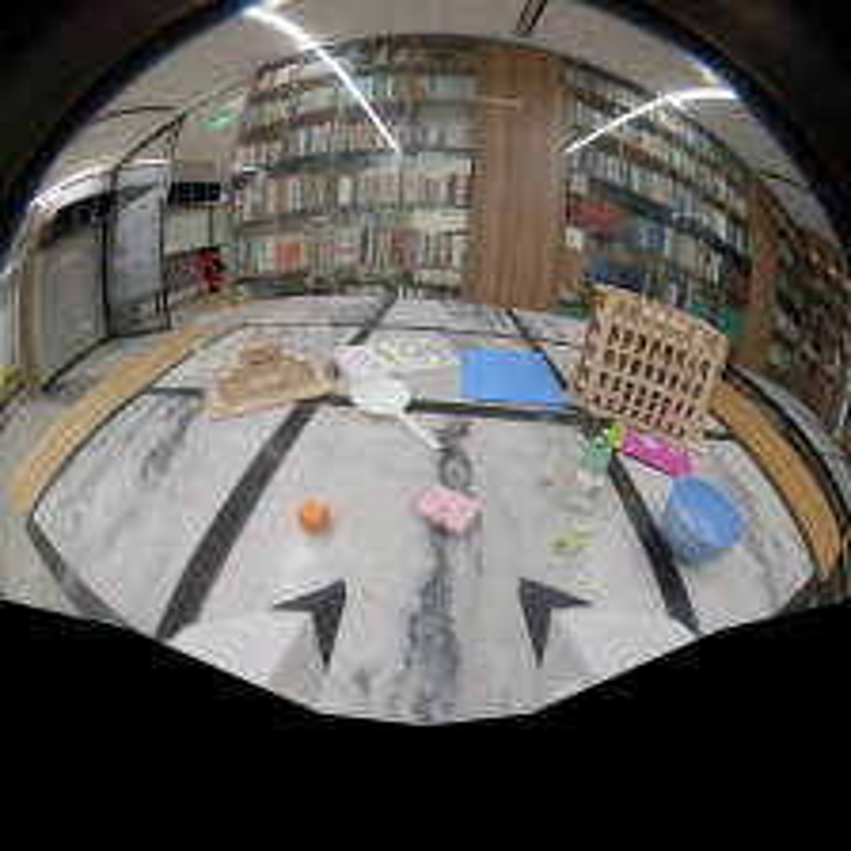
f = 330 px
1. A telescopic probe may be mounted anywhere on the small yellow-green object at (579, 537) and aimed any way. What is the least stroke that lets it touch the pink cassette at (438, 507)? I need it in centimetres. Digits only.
10.3
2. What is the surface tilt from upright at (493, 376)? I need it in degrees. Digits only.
87
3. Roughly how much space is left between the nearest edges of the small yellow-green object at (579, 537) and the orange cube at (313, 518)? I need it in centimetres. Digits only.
27.4
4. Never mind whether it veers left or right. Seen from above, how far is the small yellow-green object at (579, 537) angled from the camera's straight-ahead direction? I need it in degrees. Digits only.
76
